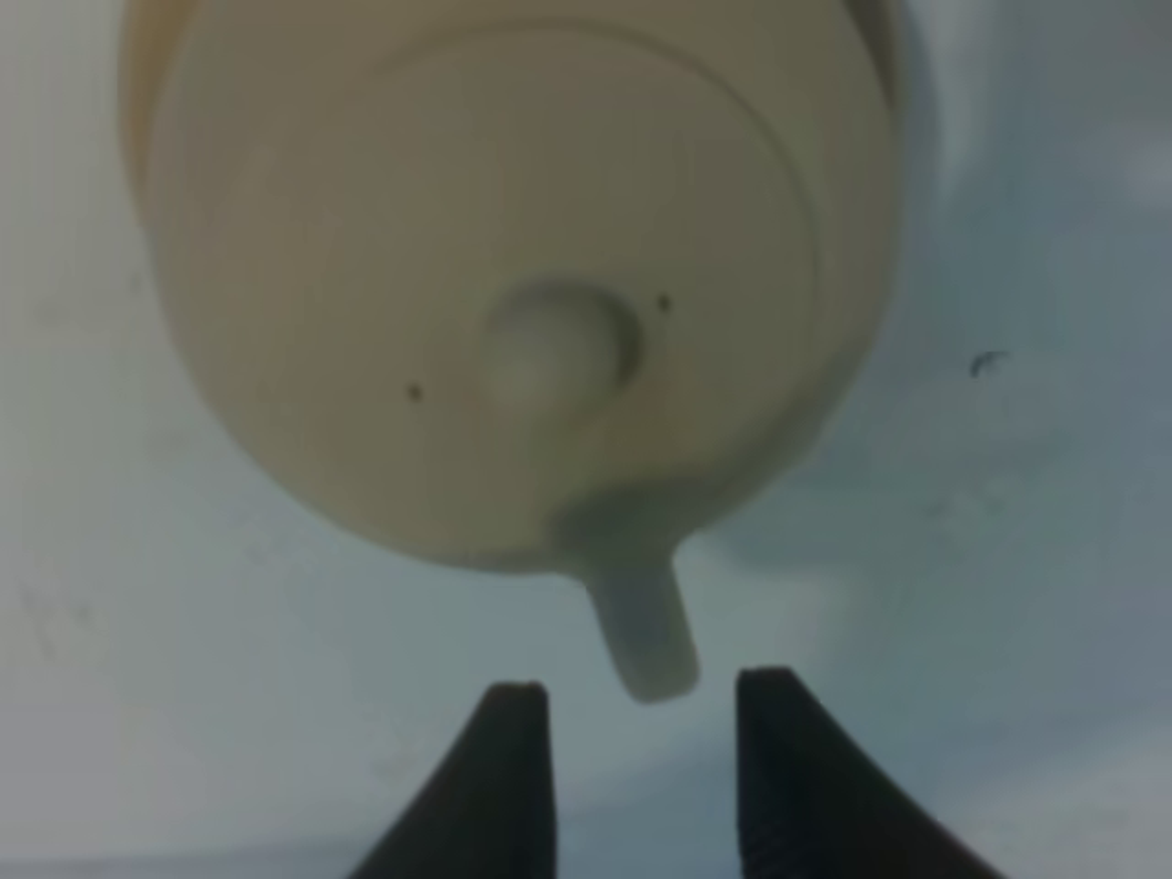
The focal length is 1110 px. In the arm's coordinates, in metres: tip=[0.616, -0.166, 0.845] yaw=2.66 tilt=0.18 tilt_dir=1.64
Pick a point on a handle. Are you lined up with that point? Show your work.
Handle: at (636, 596)
Where the gripper would land: (589, 590)
Offset right in the picture ≈ 0.007 m
Offset up in the picture ≈ -0.002 m
Picture right, in the arm's axes = (cos(yaw), sin(yaw)) = (cos(2.66), sin(2.66)) = (-0.886, 0.463)
Picture up, in the arm's axes = (-sin(yaw), cos(yaw)) = (-0.463, -0.886)
Move = offset right * picture right + offset up * picture up = 0.007 * (-0.886, 0.463) + (-0.002) * (-0.463, -0.886) = (-0.005, 0.005) m
Target = tip + move = (0.616, -0.166) + (-0.005, 0.005) = (0.611, -0.161) m
Distance to move = sqrt((-0.005)^2 + 0.005^2) = 0.007 m
Lined up (within 0.02 m)? 0.007 < 0.02, so yes
